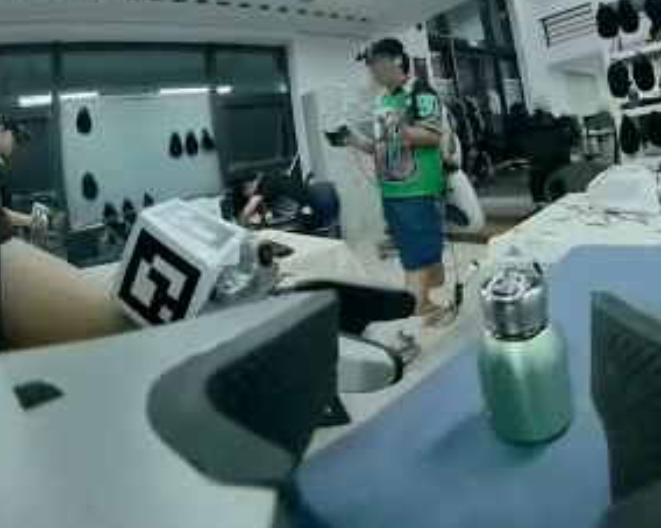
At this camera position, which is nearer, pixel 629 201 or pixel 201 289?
pixel 201 289

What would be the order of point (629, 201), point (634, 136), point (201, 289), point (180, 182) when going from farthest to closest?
1. point (180, 182)
2. point (634, 136)
3. point (629, 201)
4. point (201, 289)

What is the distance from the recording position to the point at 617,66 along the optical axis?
57.35 inches

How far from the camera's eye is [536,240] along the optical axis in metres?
1.038

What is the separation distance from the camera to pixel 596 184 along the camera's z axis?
102.5 cm

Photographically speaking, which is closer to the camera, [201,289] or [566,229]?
[201,289]

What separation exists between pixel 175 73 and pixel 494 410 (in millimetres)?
4267

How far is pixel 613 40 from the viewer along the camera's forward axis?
145.6 cm

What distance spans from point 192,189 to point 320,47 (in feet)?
7.227

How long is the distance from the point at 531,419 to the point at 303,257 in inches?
38.05

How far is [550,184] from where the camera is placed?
84.14 inches

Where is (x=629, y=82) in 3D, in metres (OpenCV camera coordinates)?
(1.869, -1.038, 1.467)

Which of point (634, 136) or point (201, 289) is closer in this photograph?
point (201, 289)

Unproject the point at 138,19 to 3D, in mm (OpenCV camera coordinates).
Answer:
(-2088, -2130, 2944)

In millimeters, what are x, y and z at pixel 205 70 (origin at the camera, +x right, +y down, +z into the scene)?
(-1514, -1989, 3640)

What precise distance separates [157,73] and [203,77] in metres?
0.504

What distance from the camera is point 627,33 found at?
134.7 centimetres

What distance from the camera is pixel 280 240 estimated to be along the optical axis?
1429 mm

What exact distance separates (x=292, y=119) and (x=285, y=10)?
1.313 m

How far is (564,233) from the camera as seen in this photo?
982 millimetres

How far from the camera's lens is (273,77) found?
3.976 m

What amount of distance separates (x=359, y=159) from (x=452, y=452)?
3.691m

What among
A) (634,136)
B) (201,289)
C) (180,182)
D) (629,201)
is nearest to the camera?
(201,289)
